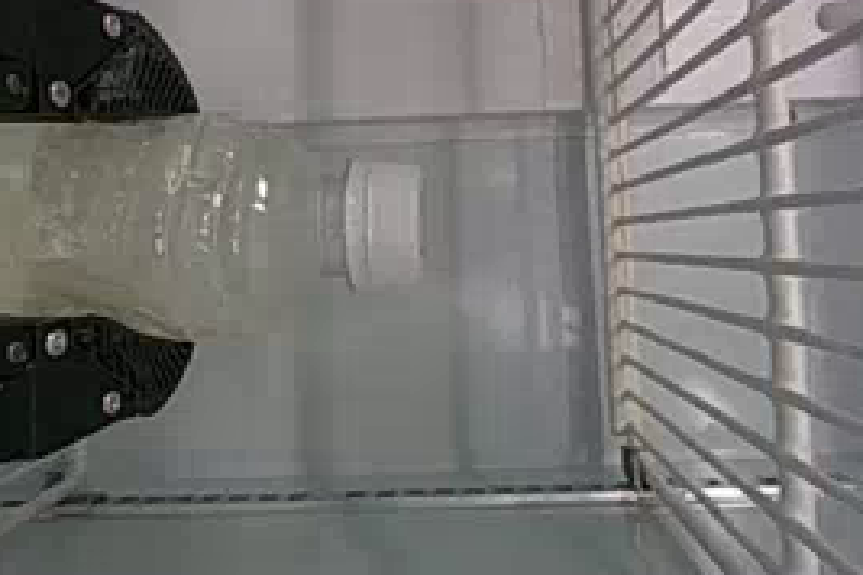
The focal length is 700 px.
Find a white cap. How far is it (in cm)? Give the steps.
Position in the image: (383, 247)
Edge pixels: (383, 163), (383, 285)
Apparent size = 285 - 163 = 122 px
True size: about 2.9 cm
Distance = focal length * true size / apparent size = 700 * 2.9 / 122 = 16.6 cm
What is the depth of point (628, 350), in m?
0.343
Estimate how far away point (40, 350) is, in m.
0.127
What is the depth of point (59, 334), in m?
0.131
